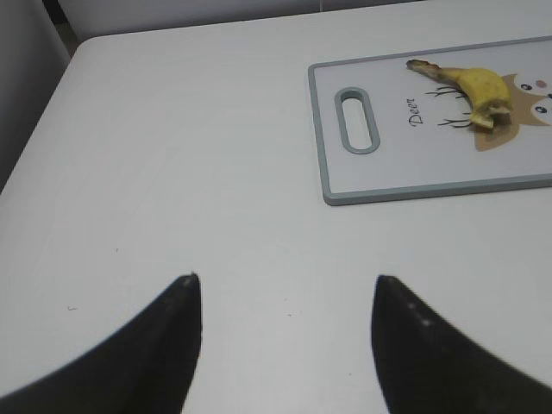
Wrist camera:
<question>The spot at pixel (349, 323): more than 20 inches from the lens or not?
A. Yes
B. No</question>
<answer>B</answer>
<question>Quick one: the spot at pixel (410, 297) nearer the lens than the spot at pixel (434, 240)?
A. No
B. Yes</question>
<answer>B</answer>
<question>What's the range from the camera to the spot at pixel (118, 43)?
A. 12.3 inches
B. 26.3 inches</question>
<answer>B</answer>
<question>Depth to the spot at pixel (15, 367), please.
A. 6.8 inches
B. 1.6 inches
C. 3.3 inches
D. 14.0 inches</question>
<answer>D</answer>
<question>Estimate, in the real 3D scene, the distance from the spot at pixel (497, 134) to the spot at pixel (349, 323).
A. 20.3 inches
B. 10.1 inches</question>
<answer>B</answer>
